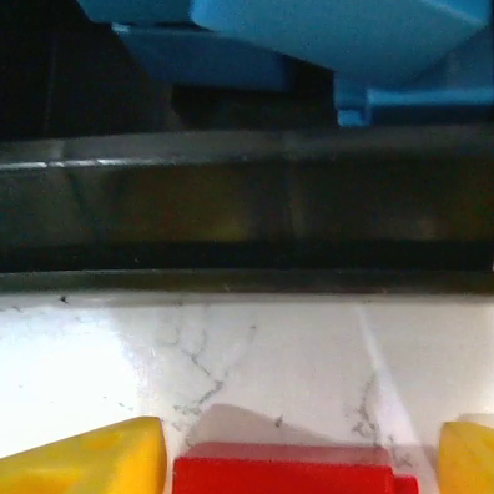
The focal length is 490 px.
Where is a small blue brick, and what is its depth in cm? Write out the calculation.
Pixel: (179, 55)
Opposite edges: (132, 52), (291, 64)
Size in pixels = √((291 - 132)² + (64 - 52)²) = 159 px
Real size ≈ 3.1 cm
Distance = focal length · real size / size in pixels = 490 · 3.1 / 159 = 9.6 cm
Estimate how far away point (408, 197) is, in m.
0.064
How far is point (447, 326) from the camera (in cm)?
10.0
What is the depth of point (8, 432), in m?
0.107
